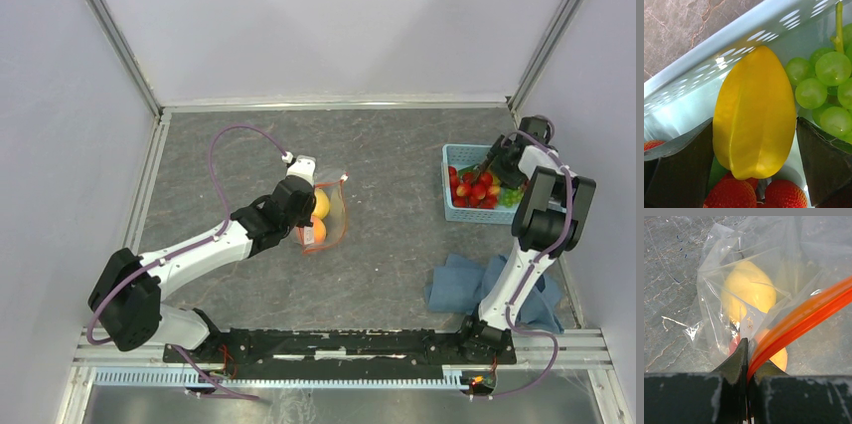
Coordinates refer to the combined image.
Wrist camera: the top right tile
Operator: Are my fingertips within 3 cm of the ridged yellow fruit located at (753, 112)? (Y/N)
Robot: N.
